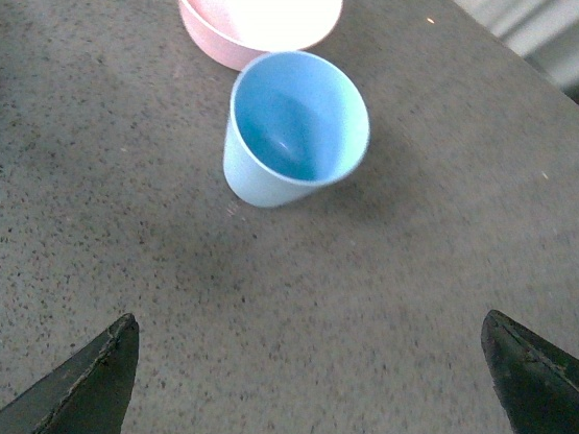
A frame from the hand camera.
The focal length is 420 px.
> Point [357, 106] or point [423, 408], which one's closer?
point [357, 106]
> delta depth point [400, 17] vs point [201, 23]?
approximately 12.0 cm
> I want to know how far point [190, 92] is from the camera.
approximately 29.3 cm
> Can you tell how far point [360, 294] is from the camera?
approximately 29.6 cm
